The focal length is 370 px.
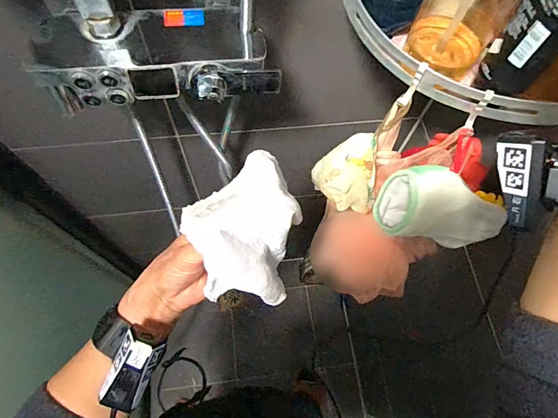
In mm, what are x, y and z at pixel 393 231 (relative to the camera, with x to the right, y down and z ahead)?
(136, 27, 430)

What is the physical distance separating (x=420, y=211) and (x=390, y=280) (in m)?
0.153

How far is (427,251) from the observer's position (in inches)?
22.02

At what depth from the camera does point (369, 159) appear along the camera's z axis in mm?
452

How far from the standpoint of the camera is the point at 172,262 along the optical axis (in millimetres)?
327

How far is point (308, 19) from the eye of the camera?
494 millimetres

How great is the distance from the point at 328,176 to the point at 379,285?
0.180 meters

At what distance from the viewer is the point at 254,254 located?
336 mm

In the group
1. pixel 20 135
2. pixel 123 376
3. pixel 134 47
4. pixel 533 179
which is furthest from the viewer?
pixel 20 135

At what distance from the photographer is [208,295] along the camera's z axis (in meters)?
0.367

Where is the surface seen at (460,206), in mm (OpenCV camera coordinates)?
(214, -3, 426)

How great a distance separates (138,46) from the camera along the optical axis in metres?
0.395

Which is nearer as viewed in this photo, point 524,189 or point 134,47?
point 524,189

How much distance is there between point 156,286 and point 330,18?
406 mm

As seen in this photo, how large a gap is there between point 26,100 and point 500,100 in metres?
0.701

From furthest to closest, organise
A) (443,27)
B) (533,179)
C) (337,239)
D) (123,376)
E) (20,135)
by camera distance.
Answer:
(20,135), (337,239), (443,27), (123,376), (533,179)

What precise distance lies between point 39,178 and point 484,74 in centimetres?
78.9

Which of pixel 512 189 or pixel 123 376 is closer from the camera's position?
pixel 512 189

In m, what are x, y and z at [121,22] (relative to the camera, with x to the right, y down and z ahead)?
(-0.161, -0.191, 0.377)

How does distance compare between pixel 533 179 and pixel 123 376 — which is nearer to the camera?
pixel 533 179

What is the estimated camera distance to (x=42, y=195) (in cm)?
76.6

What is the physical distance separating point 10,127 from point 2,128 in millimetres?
14

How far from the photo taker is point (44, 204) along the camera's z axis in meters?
0.777
